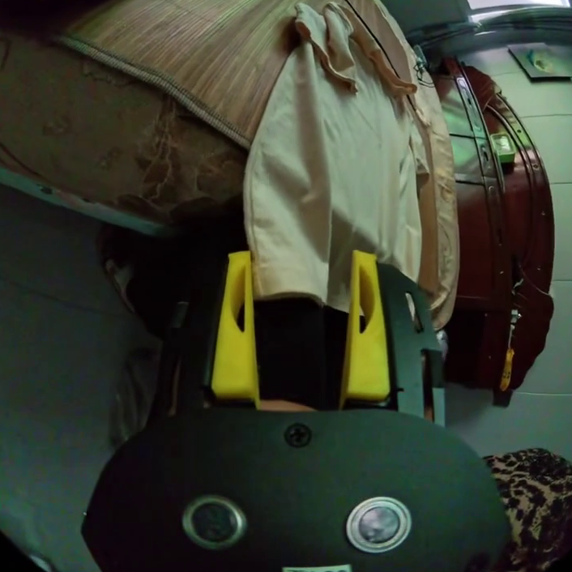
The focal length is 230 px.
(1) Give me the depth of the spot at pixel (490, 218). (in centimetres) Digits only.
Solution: 181.4
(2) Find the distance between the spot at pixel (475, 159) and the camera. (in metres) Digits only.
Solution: 1.830
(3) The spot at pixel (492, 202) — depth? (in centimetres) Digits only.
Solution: 178.1
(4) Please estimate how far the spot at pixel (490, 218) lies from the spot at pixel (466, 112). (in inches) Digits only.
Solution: 59.3
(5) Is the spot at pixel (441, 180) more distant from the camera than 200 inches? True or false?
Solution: False.
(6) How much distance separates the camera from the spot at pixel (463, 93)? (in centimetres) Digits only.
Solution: 172.6
